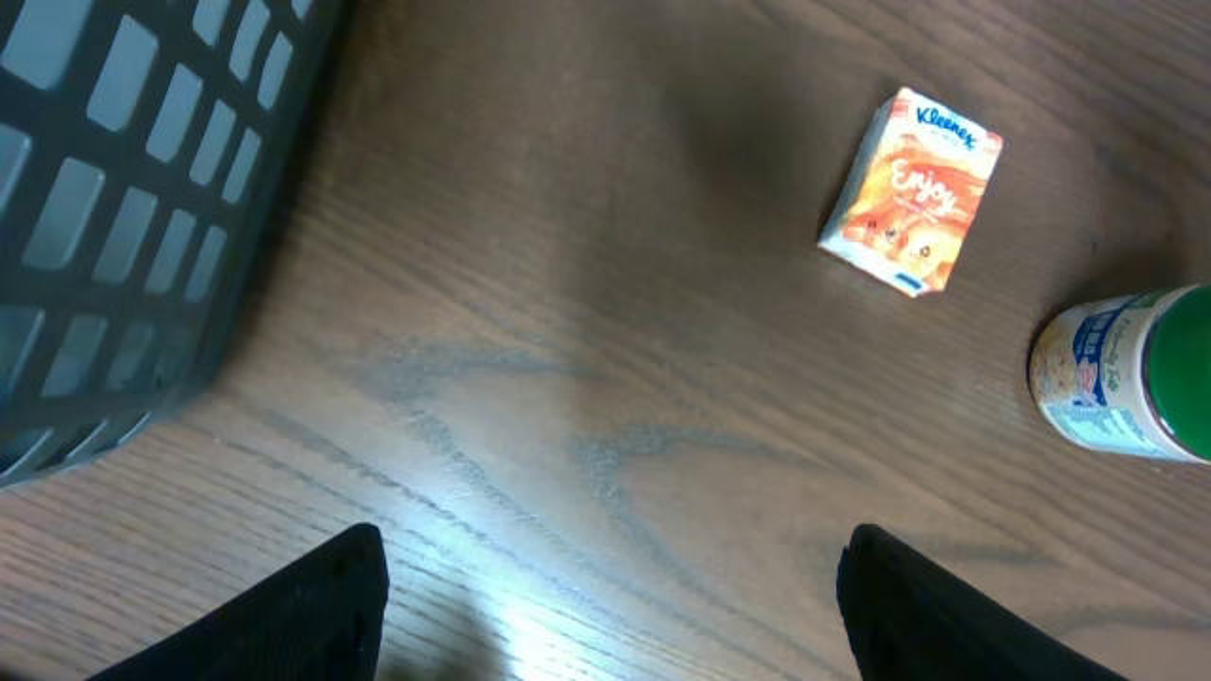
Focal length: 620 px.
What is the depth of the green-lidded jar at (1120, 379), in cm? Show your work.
Actual size: about 6.2 cm
Endpoints: (1120, 297), (1120, 453)
Apparent size = 453 - 297 = 156 px
Distance from the camera = focal length * actual size / apparent size = 620 * 6.2 / 156 = 24.6 cm
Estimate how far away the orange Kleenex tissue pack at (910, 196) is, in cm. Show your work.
Actual size: about 7.5 cm
Endpoints: (876, 276), (949, 110)
Apparent size = sqrt((949 - 876)^2 + (276 - 110)^2) = 181 px
Distance from the camera = focal length * actual size / apparent size = 620 * 7.5 / 181 = 25.7 cm
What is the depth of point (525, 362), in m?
0.26
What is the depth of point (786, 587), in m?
0.26
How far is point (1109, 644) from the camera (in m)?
0.27
